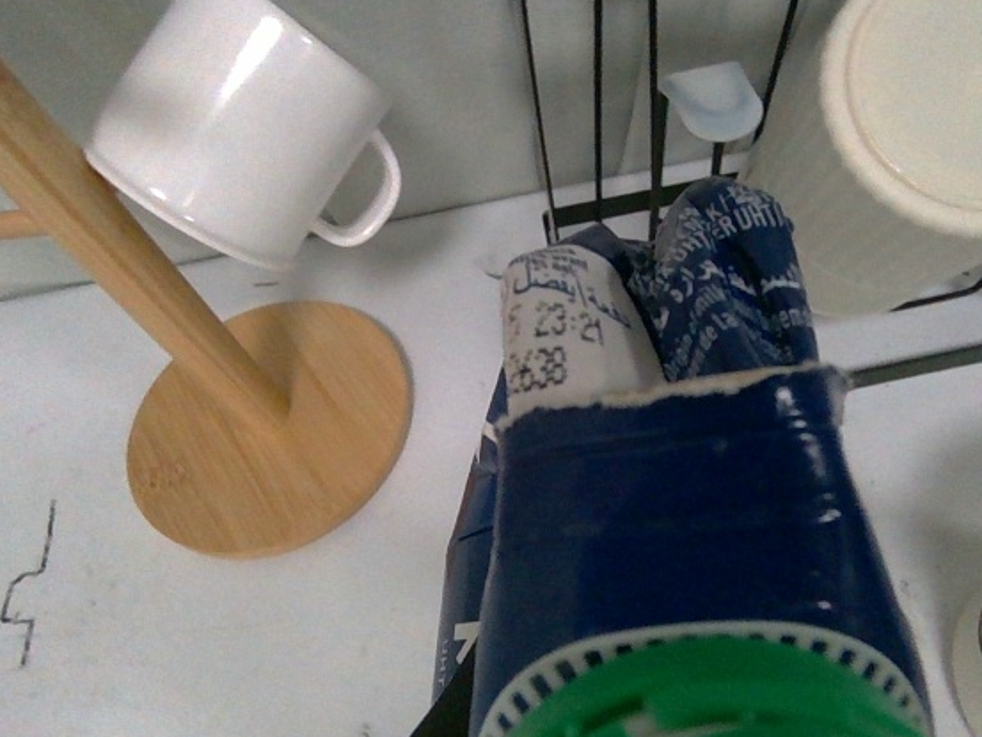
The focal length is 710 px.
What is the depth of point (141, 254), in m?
0.219
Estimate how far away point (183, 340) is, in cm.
24.7
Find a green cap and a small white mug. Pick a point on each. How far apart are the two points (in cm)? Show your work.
Green cap: at (716, 713), depth ≈ 5.1 cm
Small white mug: at (235, 121), depth ≈ 19.6 cm
Gap in the image plane ≈ 13.7 cm
Depth gap = 19.6 - 5.1 = 14.5 cm
Distance = sqrt(gap in the image plane^2 + depth gap^2) = sqrt(13.7^2 + 14.5^2) = 19.9 cm
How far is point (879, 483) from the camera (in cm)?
28.0
